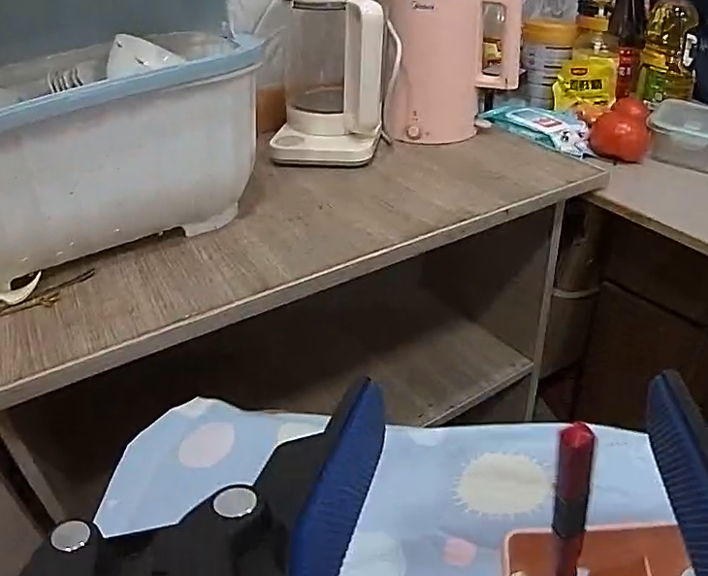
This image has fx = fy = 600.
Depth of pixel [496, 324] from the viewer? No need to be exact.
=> 101 centimetres
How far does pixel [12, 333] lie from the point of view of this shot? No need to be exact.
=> 48 centimetres
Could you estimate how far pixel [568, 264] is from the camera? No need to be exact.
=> 95 centimetres
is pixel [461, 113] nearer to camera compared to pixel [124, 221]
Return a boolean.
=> false
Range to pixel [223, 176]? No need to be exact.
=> 59 centimetres
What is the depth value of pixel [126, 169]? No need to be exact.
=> 52 centimetres
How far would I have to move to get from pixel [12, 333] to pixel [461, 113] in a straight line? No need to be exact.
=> 66 centimetres
